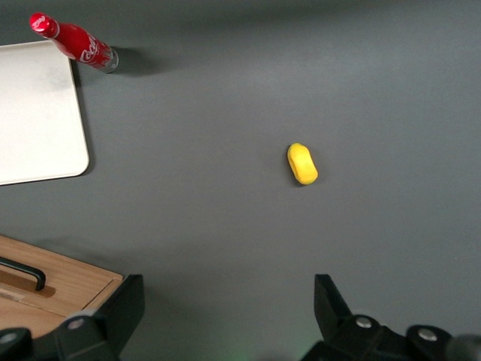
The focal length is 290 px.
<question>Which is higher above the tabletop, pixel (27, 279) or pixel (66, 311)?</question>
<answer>pixel (66, 311)</answer>
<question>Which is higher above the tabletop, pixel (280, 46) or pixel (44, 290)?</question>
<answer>pixel (44, 290)</answer>
